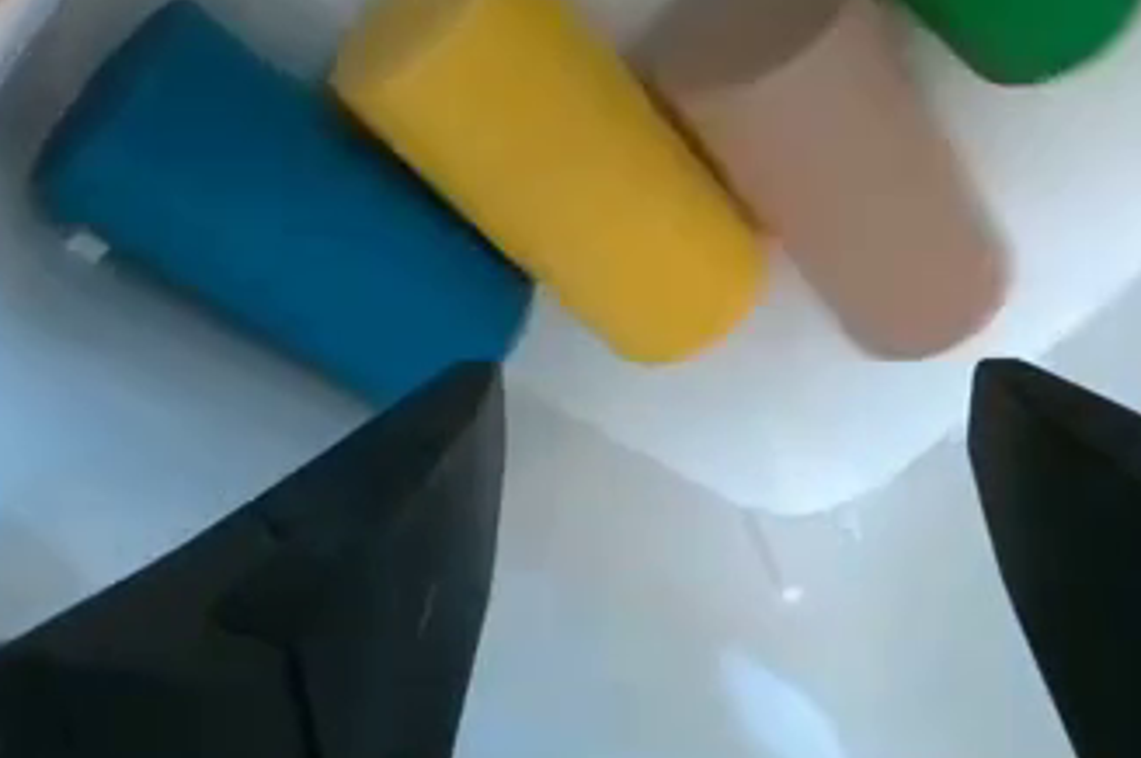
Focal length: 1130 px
The width across the blue bar block works out to 3 centimeters.
The estimated length of the blue bar block is 6 centimeters.
